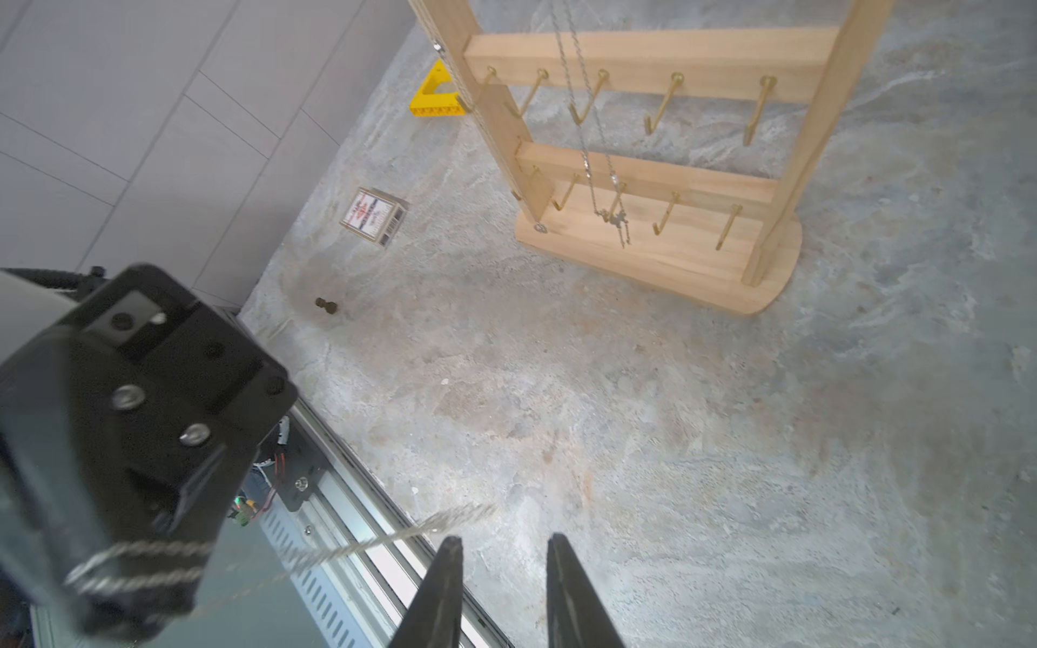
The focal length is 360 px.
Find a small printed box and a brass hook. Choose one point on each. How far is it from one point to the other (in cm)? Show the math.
Small printed box: at (372, 217), depth ~ 50.4 cm
Brass hook: at (768, 82), depth ~ 15.9 cm
Difference in the image plane ~ 30.2 cm
Depth difference = 50.4 - 15.9 = 34.5 cm
Distance = sqrt(difference in the image plane**2 + depth difference**2) = sqrt(30.2**2 + 34.5**2) = 45.9 cm
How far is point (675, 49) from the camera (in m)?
0.17
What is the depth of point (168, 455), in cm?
11.5
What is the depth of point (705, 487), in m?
0.28
